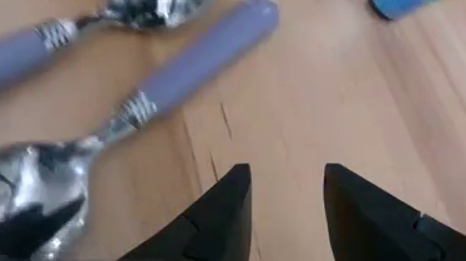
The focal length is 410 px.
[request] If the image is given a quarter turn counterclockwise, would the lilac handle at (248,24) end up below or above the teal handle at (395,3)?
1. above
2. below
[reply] 2
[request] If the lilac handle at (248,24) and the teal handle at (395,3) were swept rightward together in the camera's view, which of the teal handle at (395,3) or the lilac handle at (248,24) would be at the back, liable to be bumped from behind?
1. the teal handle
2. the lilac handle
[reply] 2
